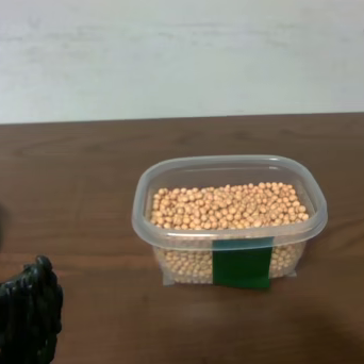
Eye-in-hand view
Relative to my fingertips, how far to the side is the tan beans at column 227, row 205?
Right by 0.2 cm.

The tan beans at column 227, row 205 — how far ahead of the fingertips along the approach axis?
19.3 cm.

